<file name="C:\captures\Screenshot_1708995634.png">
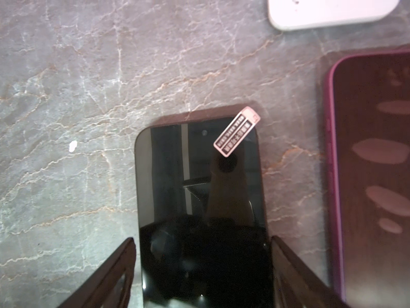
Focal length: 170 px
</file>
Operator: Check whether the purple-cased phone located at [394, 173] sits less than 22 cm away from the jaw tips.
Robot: yes
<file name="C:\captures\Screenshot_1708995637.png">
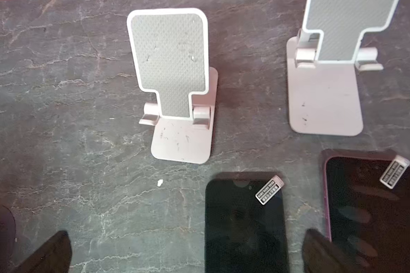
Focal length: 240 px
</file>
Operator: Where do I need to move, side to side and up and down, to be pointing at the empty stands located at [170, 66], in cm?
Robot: left by 0.8 / up by 2.7
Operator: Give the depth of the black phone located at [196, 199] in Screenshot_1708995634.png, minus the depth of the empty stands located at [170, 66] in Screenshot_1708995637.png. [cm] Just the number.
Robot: -10.7
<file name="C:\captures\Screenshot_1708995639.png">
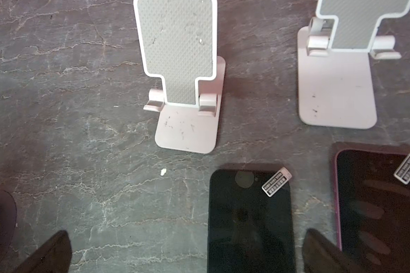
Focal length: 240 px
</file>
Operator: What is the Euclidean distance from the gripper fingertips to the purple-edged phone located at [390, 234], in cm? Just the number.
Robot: 19.2
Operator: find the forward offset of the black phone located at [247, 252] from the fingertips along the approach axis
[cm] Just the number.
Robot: 6.7
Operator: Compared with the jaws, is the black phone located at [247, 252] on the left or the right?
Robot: right
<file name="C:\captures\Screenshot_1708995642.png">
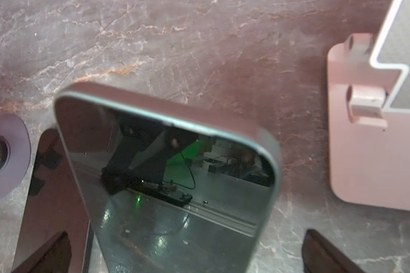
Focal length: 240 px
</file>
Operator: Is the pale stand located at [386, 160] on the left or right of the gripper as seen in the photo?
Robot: right
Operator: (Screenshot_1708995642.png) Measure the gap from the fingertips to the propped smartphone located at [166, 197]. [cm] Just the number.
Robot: 2.8
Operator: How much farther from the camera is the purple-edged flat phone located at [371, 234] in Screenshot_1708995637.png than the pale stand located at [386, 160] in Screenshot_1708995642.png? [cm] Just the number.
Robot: 3.7
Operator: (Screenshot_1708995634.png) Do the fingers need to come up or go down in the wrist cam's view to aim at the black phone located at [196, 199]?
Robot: up
